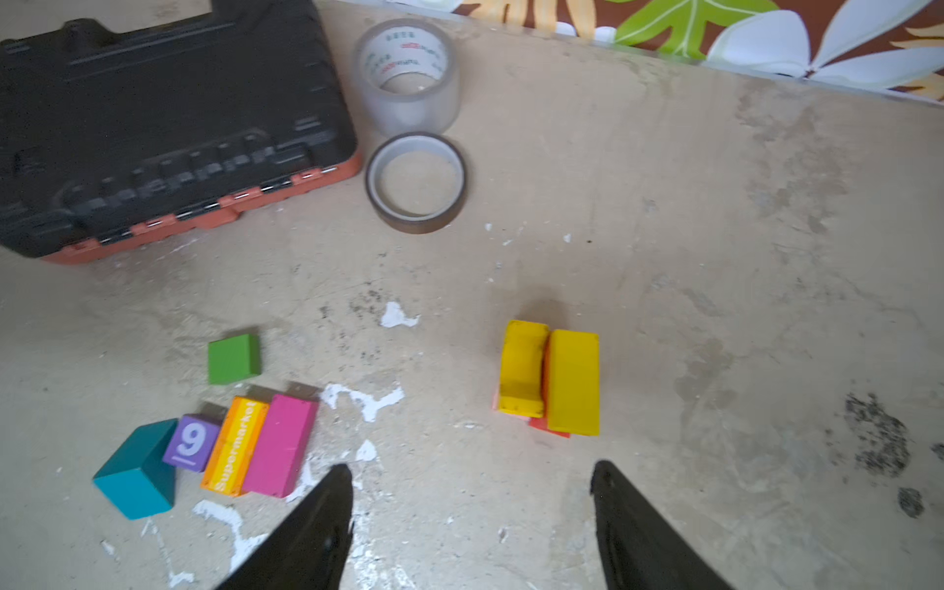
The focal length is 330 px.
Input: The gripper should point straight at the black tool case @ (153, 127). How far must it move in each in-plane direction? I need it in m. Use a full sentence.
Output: In the plane normal to the approach direction, the tool must move to align with the black tool case @ (153, 127) by 0.241m to the left and 0.079m up.
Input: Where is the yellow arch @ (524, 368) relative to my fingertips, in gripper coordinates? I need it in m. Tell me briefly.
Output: You'd move 0.040m to the right, 0.064m down and 0.128m forward.
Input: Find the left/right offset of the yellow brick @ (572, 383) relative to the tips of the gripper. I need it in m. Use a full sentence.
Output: The left-right offset of the yellow brick @ (572, 383) with respect to the end effector is 0.064m to the right.
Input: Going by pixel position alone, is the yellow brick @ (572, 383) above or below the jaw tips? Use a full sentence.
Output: The yellow brick @ (572, 383) appears above the jaw tips in the photo.
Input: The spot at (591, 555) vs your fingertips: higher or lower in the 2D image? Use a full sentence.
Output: The spot at (591, 555) is lower in the 2D image.
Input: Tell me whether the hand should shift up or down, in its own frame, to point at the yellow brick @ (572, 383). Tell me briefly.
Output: It's down.
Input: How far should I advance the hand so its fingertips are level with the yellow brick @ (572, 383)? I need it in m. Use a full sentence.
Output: The yellow brick @ (572, 383) lies ahead of the gripper tips, along the gripper axis, by 0.097m.
